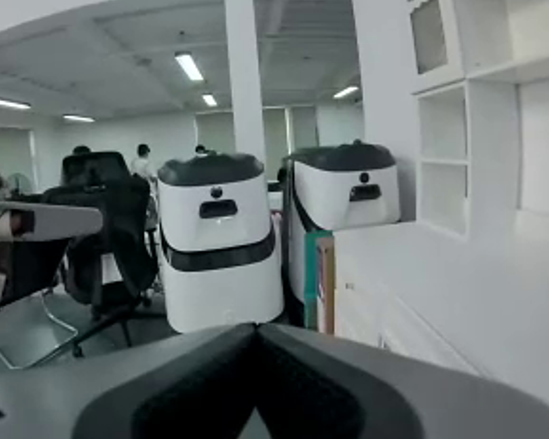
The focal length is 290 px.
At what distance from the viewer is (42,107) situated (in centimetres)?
371.7

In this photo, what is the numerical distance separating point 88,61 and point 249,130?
3.013 m

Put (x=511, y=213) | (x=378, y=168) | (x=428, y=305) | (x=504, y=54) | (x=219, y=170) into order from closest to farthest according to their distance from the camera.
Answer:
(x=428, y=305) < (x=504, y=54) < (x=511, y=213) < (x=219, y=170) < (x=378, y=168)

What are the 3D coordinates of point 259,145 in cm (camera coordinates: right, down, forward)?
(-11.2, -55.2, 208.2)

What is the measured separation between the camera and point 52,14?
64.02 inches

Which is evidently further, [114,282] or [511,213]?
[114,282]

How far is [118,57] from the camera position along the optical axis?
10.524ft

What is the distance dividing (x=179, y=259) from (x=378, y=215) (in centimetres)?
100.4

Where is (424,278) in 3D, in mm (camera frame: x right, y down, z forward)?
(377, 153, 682)

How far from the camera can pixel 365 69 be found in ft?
6.316

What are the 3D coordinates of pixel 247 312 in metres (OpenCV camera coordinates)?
(-0.129, 0.464, 1.402)

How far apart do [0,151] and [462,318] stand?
644.8cm

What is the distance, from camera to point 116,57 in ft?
10.512

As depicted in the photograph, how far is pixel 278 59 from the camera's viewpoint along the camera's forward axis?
4.142m

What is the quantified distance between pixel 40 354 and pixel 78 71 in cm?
392.8

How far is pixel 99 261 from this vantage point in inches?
54.00

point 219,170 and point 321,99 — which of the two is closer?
point 219,170

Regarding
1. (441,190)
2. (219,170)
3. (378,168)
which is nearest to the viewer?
(441,190)

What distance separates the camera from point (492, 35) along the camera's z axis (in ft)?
2.300

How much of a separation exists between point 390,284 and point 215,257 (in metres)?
0.833

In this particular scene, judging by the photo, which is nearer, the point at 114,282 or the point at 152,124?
the point at 114,282

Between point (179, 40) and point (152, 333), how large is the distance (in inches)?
131.68

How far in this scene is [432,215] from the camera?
1.102 meters
